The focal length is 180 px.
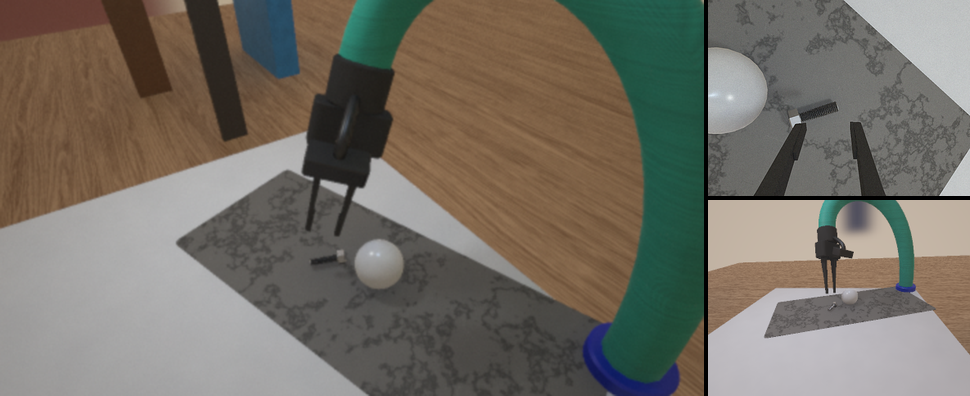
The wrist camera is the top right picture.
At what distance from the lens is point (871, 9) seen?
0.204 meters

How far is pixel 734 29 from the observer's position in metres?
0.170

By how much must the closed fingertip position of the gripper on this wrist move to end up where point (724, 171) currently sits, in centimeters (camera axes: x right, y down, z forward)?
(-10.8, 5.4, 4.9)

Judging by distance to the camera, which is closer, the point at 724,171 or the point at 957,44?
the point at 724,171

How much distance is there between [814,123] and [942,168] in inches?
7.86

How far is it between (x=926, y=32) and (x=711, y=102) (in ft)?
0.767

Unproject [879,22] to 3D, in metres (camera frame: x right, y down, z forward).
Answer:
(0.046, -0.086, 0.208)

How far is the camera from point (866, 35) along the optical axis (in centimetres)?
20.5

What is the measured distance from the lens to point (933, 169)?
0.258m

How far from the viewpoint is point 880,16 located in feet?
0.681

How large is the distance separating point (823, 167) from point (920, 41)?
19.2 centimetres

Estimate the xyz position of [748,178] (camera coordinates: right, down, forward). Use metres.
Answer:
(-0.095, 0.085, 0.192)

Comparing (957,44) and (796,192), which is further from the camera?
(957,44)

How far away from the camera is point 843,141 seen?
0.215 meters

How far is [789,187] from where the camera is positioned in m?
0.205

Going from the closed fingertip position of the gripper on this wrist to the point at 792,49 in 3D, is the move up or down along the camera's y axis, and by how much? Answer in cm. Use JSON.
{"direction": "up", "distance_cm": 7.0}

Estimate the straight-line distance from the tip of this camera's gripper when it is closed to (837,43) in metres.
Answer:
0.101

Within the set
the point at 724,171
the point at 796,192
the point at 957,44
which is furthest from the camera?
the point at 957,44

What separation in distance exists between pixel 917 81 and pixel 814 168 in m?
0.164

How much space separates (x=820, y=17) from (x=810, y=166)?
0.536ft

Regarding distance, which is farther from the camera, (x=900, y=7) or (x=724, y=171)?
(x=900, y=7)

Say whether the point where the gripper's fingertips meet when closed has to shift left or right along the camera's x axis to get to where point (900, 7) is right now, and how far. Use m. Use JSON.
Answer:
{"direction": "right", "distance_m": 0.079}

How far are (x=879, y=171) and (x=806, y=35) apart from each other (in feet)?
0.610

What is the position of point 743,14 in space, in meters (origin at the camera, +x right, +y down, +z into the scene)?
(-0.089, -0.078, 0.171)

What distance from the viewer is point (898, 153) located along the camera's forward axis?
0.782 feet

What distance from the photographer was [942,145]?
25.7 centimetres

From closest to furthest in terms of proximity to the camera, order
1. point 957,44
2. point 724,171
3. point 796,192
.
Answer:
point 724,171, point 796,192, point 957,44
